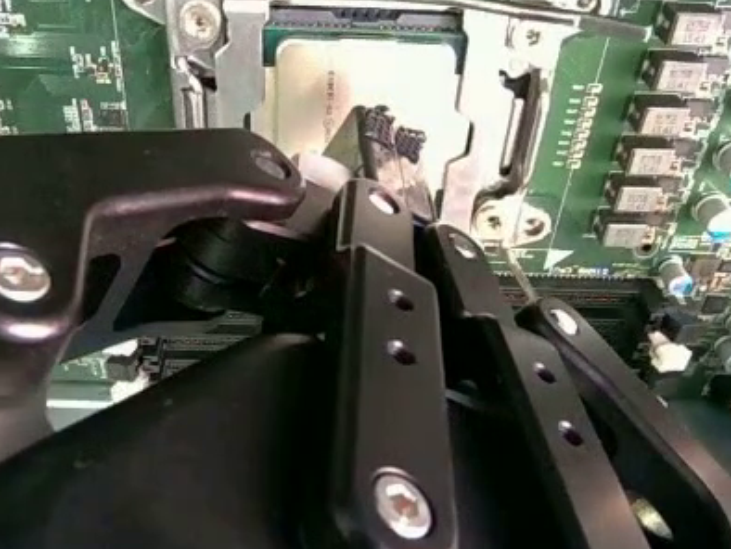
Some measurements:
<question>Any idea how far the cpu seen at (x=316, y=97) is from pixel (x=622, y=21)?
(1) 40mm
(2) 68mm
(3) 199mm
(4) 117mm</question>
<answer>(2)</answer>
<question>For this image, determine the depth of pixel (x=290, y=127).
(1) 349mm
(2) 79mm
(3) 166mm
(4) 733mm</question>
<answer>(3)</answer>
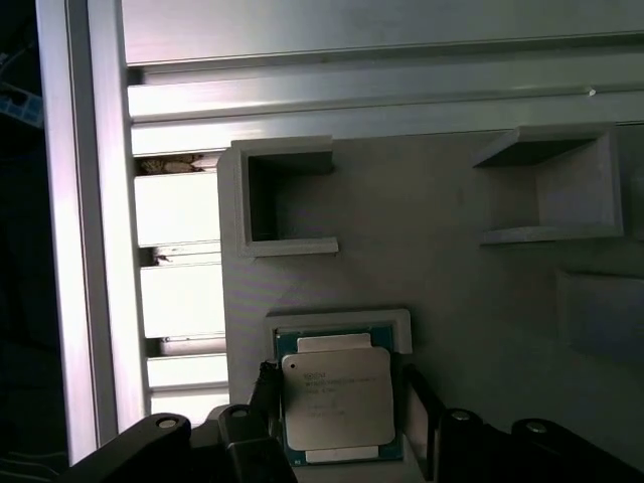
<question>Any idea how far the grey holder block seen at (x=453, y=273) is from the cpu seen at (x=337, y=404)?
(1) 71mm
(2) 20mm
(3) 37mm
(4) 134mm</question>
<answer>(1)</answer>
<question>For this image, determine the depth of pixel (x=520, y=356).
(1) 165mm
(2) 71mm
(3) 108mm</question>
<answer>(1)</answer>
